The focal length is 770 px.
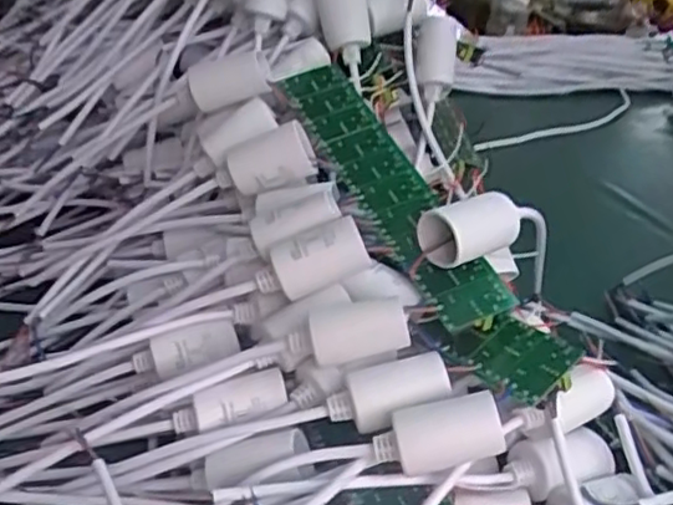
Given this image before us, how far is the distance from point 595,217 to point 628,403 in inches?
29.05

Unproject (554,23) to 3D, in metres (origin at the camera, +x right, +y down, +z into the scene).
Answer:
(0.361, -0.381, 1.286)

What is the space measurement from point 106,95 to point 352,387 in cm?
33.9

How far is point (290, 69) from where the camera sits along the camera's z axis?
1.553 ft

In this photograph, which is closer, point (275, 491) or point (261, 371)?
point (275, 491)

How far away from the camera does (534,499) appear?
351 millimetres

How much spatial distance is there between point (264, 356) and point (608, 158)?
31.19 inches

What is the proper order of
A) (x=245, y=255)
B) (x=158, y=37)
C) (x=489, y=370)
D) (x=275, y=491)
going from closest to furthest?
1. (x=275, y=491)
2. (x=489, y=370)
3. (x=245, y=255)
4. (x=158, y=37)

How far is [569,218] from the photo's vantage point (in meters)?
1.071

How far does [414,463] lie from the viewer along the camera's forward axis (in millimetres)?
317

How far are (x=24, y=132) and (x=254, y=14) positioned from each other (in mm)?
223

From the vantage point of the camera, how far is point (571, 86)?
1.052 meters

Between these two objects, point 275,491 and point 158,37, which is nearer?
point 275,491

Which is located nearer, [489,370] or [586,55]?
[489,370]

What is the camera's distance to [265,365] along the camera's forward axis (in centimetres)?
36.3

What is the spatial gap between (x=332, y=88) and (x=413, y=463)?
0.236 metres

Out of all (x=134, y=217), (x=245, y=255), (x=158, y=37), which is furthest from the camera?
(x=158, y=37)

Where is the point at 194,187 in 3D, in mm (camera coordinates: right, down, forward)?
(-82, -38, 445)

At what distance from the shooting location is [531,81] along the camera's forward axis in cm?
104.1

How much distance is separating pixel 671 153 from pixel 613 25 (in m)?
0.388

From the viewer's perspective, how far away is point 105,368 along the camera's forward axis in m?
0.398

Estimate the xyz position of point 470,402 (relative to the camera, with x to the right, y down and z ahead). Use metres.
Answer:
(0.055, 0.061, 0.314)

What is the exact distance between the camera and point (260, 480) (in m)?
0.322
